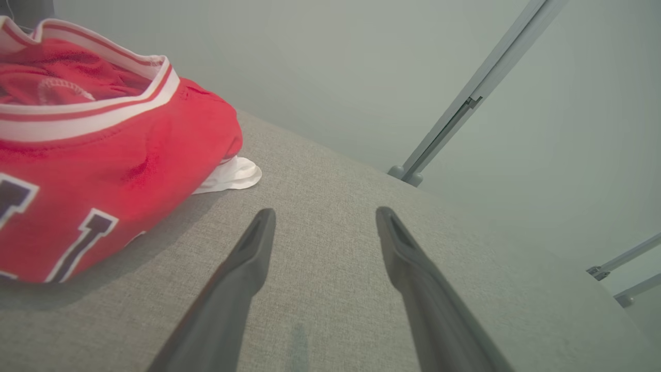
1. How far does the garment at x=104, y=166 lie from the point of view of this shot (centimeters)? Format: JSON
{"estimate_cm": 12.0}
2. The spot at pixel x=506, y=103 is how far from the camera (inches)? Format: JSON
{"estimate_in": 25.1}
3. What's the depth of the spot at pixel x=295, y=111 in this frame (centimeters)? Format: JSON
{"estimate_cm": 66.9}
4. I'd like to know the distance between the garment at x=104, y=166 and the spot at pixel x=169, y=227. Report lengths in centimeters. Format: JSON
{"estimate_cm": 7.1}
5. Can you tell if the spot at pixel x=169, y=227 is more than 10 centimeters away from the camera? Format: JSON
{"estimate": true}
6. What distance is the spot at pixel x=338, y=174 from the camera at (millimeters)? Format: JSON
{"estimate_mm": 332}
